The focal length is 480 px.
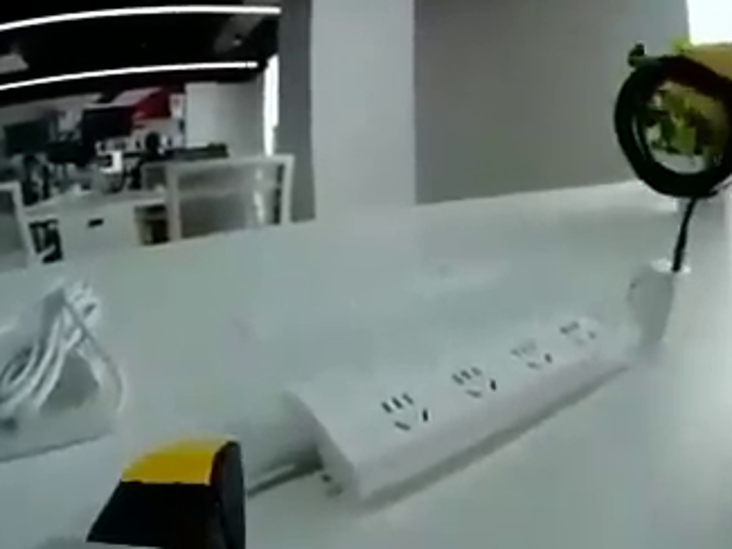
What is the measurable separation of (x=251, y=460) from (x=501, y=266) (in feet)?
1.238

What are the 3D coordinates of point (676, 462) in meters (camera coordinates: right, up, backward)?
(0.136, -0.093, -0.174)

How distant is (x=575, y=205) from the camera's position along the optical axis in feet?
2.962

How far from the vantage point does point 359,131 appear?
3.034 metres

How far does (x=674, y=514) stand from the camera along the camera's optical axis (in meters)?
0.146

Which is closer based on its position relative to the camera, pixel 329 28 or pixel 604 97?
pixel 604 97

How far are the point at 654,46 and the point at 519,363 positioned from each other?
2.413 metres

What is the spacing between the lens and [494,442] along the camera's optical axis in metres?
0.222

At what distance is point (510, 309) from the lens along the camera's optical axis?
1.279 ft

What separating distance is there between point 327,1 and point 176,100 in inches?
106.16

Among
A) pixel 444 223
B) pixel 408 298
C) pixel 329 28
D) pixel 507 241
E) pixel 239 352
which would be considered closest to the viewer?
pixel 239 352

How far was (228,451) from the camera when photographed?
4.28 inches

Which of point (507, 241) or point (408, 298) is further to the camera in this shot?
point (507, 241)

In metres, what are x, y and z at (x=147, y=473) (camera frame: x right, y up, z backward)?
(-0.052, -0.045, -0.094)

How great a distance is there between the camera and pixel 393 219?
33.79 inches

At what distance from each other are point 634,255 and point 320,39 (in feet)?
9.071

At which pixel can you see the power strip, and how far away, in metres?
(469, 397), 0.224 metres

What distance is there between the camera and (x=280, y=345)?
1.193 feet
